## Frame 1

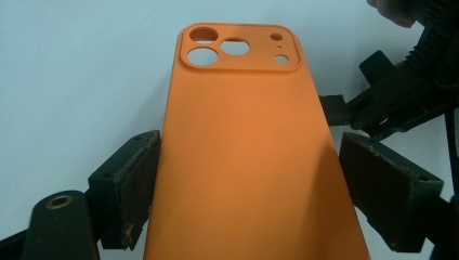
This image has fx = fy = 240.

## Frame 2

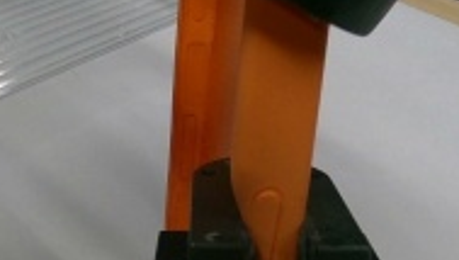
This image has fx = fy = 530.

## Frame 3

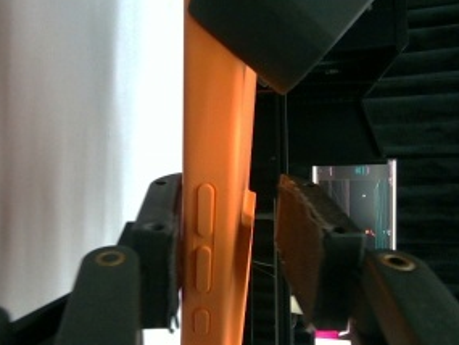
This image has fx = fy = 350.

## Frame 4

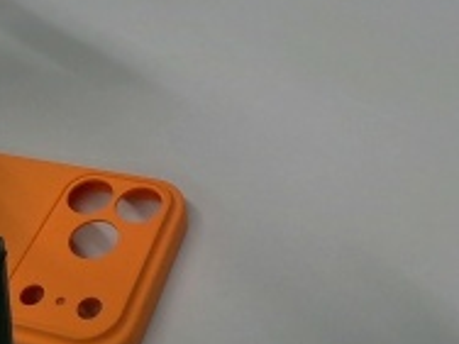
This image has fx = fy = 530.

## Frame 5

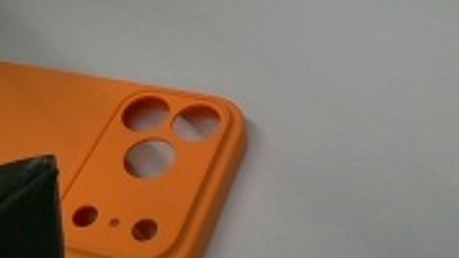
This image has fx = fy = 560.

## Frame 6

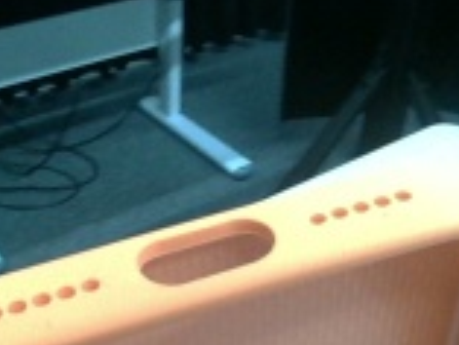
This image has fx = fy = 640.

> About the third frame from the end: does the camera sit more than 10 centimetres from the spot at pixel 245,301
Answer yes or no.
yes
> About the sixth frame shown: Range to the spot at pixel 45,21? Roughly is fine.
157 centimetres
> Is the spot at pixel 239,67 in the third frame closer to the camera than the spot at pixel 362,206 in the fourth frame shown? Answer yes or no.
yes
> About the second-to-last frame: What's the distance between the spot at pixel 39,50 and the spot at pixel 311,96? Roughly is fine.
12 centimetres
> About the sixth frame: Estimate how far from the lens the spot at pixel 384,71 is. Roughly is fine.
161 centimetres
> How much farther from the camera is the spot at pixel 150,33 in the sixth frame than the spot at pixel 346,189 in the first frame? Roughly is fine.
170 centimetres
